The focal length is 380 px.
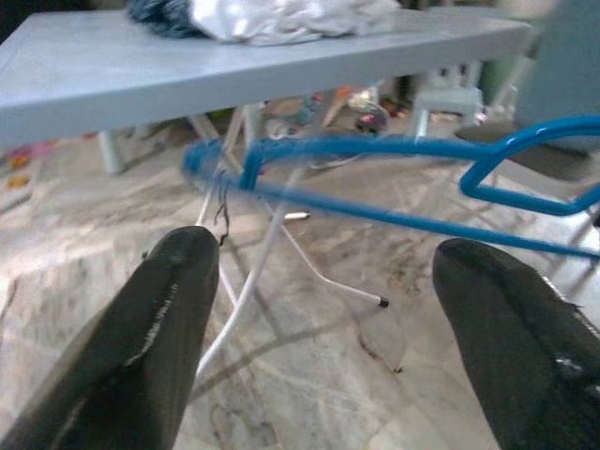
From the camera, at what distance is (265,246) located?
827 mm

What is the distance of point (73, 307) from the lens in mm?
1114

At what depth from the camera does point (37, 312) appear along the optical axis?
3.604ft

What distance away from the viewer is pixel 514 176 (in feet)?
3.13

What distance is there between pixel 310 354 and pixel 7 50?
0.86 metres

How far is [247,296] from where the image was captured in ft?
2.89

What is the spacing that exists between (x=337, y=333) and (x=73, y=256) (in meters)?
0.95

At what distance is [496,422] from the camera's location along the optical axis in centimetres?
7.4

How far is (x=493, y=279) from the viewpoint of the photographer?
0.08m

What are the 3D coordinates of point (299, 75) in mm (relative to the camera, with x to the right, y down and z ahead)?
(-3, -185, 466)

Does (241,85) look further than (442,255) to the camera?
Yes

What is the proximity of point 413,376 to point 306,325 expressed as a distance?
30.4 cm

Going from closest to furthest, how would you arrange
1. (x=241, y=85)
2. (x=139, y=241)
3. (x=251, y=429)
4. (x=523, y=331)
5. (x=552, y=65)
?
(x=523, y=331) → (x=241, y=85) → (x=251, y=429) → (x=552, y=65) → (x=139, y=241)

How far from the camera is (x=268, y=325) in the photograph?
1.04 meters

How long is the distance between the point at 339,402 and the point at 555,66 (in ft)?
3.43

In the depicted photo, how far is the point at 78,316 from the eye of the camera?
3.565ft

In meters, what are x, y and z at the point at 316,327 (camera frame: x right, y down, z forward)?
(0.039, 0.284, 1.041)

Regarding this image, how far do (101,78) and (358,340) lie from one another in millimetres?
838

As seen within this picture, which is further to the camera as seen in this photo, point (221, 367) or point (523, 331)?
point (221, 367)

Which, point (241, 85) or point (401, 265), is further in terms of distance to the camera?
point (401, 265)

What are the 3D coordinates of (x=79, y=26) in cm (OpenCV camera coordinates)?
(-44.4, -39.4, 74.8)

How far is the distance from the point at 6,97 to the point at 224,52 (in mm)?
251

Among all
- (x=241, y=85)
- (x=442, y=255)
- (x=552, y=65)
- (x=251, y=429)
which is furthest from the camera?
(x=552, y=65)
